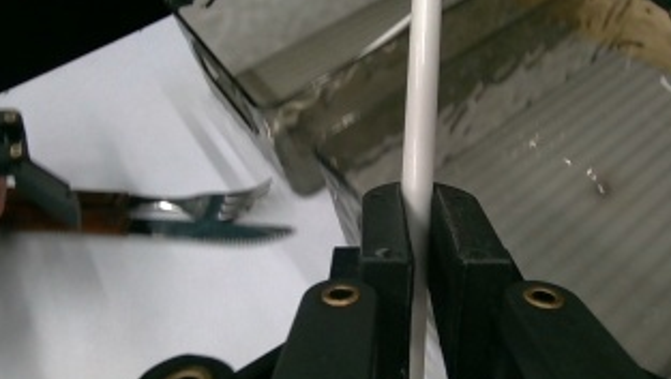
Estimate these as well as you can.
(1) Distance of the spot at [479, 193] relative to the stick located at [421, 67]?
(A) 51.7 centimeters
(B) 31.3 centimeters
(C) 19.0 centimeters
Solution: (C) 19.0 centimeters
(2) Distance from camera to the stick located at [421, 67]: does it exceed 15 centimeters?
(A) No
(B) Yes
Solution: (A) No
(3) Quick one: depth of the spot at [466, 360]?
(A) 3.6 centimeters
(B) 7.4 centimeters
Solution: (B) 7.4 centimeters
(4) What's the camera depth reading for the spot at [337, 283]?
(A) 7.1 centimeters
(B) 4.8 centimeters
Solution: (A) 7.1 centimeters
